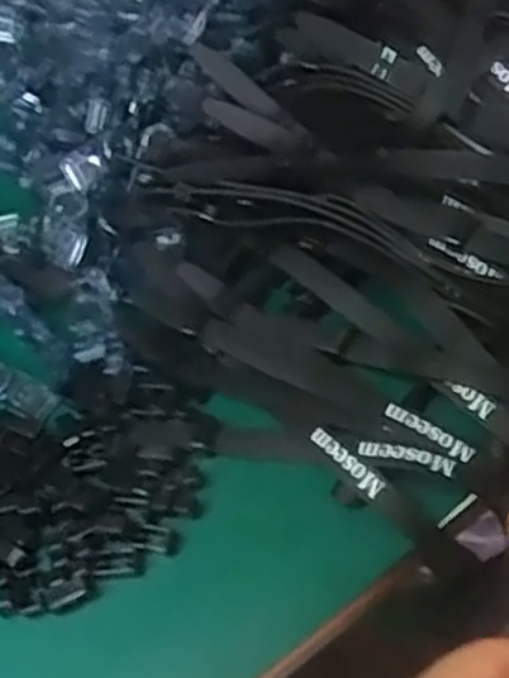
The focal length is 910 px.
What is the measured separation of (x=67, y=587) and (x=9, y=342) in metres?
0.125

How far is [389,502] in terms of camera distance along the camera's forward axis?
34.5cm

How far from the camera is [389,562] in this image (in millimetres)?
341

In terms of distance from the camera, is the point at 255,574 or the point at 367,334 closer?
the point at 255,574

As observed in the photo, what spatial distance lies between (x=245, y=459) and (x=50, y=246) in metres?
0.137

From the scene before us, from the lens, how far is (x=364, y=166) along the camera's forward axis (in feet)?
1.366

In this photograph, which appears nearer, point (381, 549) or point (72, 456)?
point (381, 549)

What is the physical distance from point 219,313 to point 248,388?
39 mm

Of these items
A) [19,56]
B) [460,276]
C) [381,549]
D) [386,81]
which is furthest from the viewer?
[19,56]

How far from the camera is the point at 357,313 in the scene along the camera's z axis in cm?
40.0

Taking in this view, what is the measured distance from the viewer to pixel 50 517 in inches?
14.65

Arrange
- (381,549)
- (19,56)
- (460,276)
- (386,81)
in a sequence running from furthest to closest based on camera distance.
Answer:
(19,56) > (386,81) > (460,276) > (381,549)

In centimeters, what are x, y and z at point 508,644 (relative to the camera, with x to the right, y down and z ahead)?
(6.3, 7.6, 22.2)

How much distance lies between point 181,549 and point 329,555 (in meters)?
0.058

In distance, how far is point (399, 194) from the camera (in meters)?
0.406

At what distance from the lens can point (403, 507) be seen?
345 mm

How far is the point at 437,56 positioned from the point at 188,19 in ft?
0.514

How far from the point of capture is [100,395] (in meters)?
0.403

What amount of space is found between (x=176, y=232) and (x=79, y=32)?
13.5 centimetres

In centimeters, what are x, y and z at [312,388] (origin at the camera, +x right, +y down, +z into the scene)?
(2.5, 2.1, 38.4)

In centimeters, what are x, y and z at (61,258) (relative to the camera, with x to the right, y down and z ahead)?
(-8.5, -3.6, 42.1)

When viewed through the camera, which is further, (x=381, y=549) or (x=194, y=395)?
(x=194, y=395)

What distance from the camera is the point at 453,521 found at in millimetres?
347
